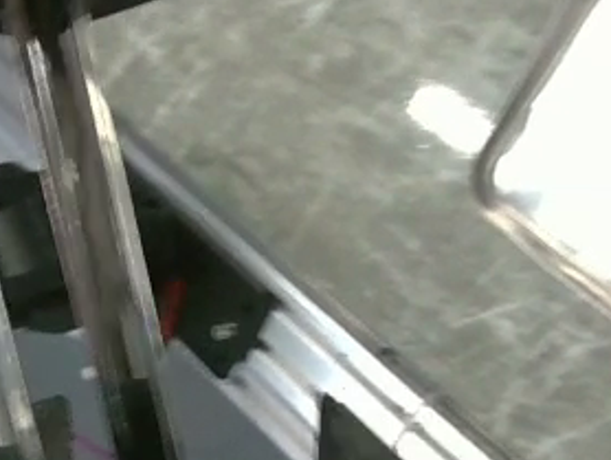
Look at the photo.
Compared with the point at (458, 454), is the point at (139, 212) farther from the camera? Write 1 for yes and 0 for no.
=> 1
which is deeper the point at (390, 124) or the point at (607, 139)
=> point at (390, 124)
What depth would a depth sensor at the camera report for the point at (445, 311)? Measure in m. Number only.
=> 0.446
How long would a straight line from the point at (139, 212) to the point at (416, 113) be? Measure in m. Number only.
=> 0.191
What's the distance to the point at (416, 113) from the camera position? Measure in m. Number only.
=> 0.447
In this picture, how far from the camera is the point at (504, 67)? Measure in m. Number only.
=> 0.418
